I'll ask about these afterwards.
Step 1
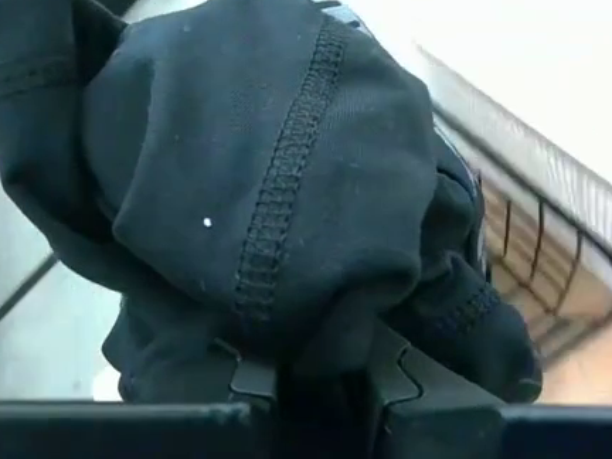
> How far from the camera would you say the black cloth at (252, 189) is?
0.089 m
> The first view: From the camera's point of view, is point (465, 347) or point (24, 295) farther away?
point (24, 295)
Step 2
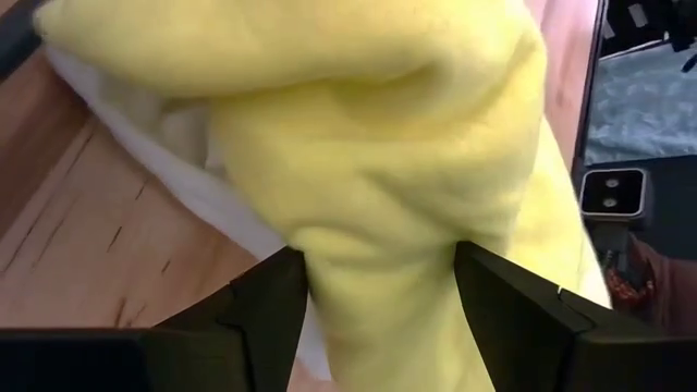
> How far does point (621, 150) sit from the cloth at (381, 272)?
2.081 m
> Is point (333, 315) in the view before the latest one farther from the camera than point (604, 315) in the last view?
yes
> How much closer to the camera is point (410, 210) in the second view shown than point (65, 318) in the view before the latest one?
1.776 m
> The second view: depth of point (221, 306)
0.064 m
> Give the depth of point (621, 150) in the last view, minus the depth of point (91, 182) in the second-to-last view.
1.592 m
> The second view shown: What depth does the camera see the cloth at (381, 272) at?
0.102 m
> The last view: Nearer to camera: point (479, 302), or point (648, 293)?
point (479, 302)
